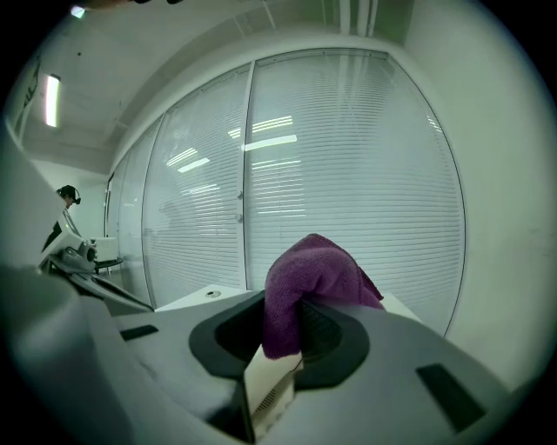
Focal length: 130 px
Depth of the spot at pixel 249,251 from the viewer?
It's about 585 mm away.
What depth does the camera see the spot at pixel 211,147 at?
Depth: 665 mm.
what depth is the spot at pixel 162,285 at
Maybe 766 mm.
